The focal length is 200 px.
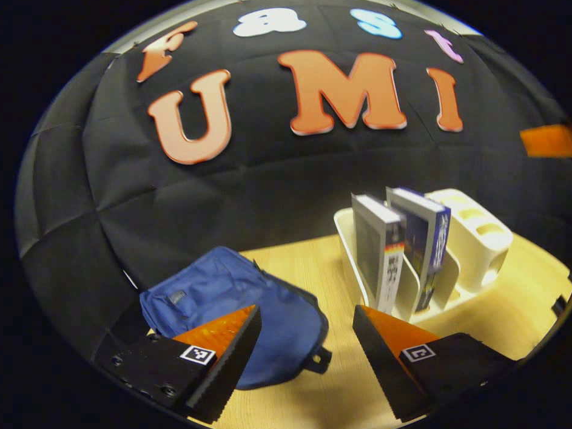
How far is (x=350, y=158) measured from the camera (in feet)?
1.780

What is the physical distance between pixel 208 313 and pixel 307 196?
464 millimetres

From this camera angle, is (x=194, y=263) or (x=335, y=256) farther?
(x=335, y=256)

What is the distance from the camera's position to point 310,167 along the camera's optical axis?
561 millimetres

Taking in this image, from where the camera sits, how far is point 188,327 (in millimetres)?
282

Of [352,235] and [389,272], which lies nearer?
[389,272]

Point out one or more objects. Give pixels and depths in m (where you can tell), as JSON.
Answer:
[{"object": "apparently closed schoolbag", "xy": [230, 299], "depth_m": 0.351}, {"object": "bookshelf", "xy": [476, 238]}]

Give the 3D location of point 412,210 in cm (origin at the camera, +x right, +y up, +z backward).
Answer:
(20.5, 0.9, -26.7)

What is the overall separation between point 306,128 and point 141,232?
70.4cm

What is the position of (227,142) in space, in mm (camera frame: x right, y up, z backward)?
(-176, 240, -517)

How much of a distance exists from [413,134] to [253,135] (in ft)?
1.636

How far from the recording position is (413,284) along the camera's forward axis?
0.235 meters

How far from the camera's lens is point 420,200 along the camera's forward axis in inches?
10.02

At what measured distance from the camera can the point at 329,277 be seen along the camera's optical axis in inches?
18.71

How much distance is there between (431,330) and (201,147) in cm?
77.0

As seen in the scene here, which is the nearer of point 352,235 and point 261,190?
point 352,235

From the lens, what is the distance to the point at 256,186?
0.592 meters

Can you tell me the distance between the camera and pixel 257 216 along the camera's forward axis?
2.106ft
